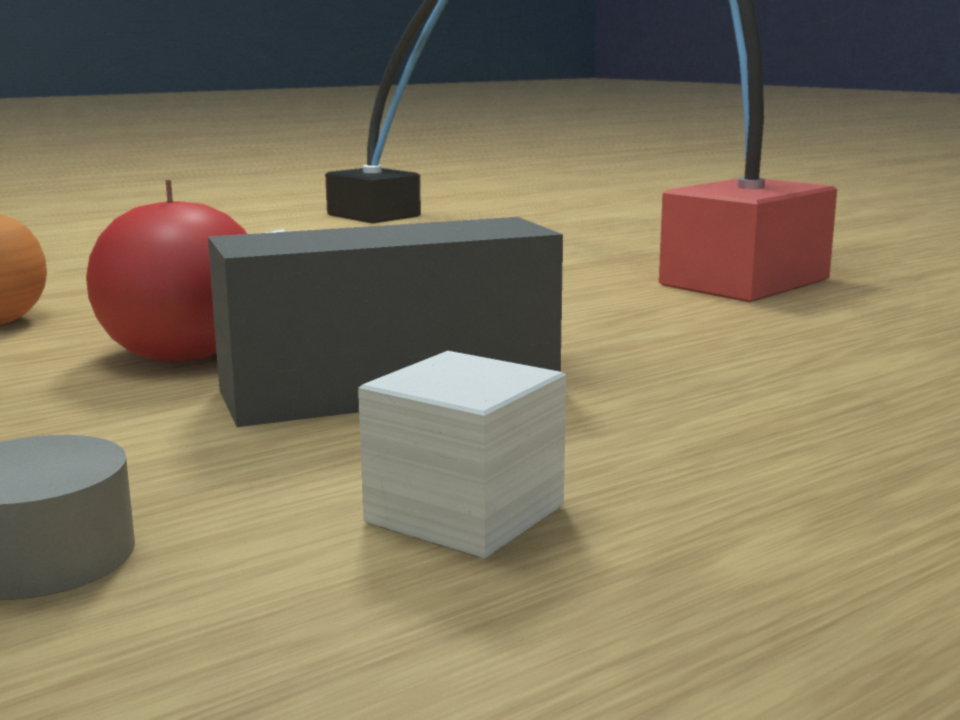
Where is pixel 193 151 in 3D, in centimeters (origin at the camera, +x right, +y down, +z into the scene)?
(-37.1, -27.0, 141.9)

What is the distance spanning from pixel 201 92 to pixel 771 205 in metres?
2.54

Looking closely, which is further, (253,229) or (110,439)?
(253,229)

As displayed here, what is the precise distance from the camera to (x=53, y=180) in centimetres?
114.0

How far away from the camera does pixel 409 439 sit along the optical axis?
12.46 inches

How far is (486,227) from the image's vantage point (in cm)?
46.2

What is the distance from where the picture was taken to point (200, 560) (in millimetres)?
313

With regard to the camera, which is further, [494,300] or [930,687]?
[494,300]

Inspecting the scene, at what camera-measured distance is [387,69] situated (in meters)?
0.87

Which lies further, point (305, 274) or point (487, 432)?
point (305, 274)

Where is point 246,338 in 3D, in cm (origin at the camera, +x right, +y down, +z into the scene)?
(-8.7, -0.8, 41.1)

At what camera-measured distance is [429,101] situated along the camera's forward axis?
2.46 metres

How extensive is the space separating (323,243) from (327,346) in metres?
0.04

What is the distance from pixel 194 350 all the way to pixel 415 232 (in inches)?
4.57

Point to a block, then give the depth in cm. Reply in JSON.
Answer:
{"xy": [376, 308], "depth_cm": 42.6}

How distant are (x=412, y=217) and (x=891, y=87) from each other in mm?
2308

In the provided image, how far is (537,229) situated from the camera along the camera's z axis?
17.98 inches

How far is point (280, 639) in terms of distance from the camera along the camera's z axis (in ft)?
0.89
